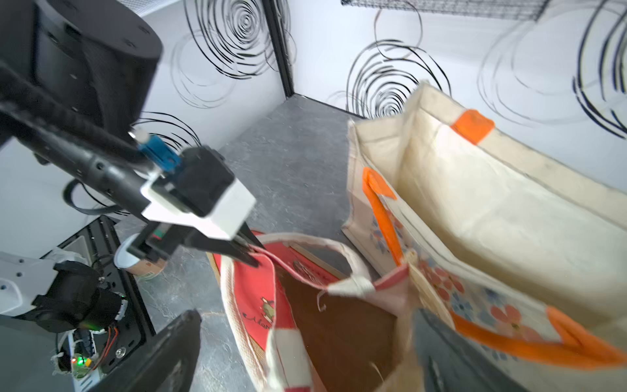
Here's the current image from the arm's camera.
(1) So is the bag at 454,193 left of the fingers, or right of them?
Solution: right
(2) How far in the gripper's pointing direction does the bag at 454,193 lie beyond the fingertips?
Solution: 0.210 metres
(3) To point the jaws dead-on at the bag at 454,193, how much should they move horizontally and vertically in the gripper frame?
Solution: right by 0.199 metres, down by 0.045 metres
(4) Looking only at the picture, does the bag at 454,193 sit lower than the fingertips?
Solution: no
